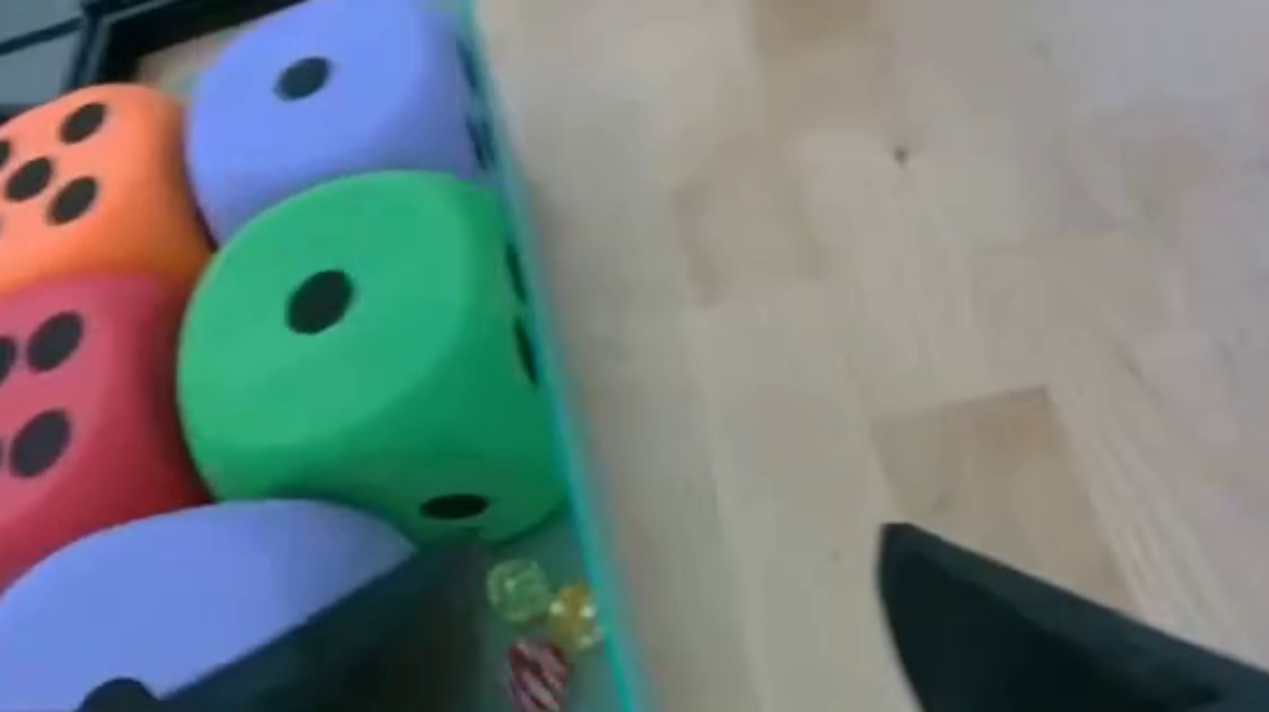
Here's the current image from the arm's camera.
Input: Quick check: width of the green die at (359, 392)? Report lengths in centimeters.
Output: ~7.3 centimeters
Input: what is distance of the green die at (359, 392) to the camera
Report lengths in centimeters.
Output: ~14.4 centimeters
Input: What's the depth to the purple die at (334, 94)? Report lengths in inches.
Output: ~7.1 inches
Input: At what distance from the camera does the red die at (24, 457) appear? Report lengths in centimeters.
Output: ~15.7 centimeters
